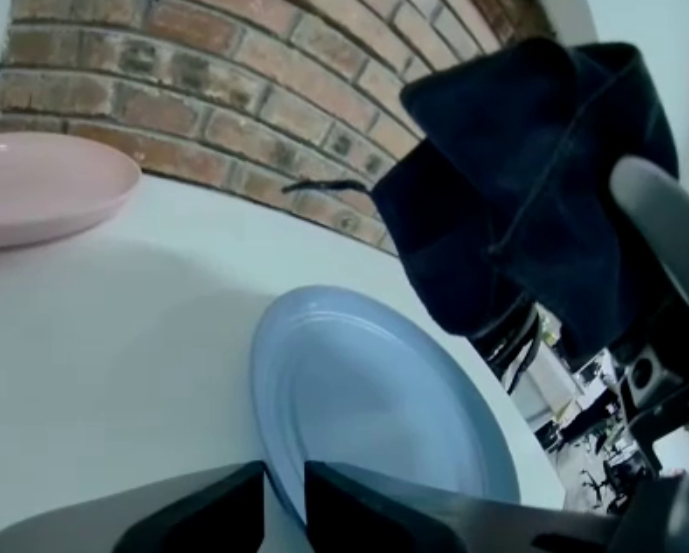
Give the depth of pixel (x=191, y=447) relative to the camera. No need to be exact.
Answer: 93 mm
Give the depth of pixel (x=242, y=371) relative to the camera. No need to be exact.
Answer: 150 mm
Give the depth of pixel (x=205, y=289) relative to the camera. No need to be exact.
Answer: 192 mm
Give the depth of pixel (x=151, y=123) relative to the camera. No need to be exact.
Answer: 284 mm
